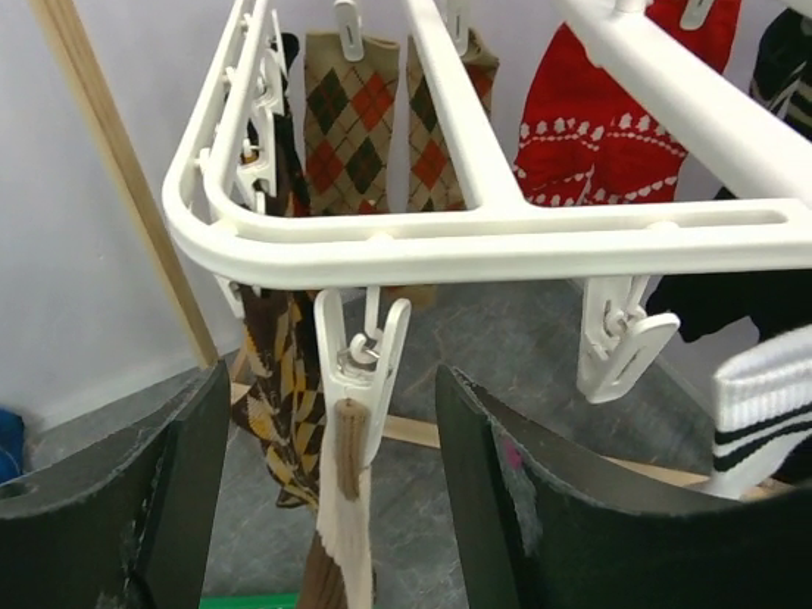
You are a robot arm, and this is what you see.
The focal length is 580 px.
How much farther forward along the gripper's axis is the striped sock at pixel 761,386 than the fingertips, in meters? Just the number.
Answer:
0.023
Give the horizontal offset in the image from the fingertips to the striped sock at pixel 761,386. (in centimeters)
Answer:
right by 14.8
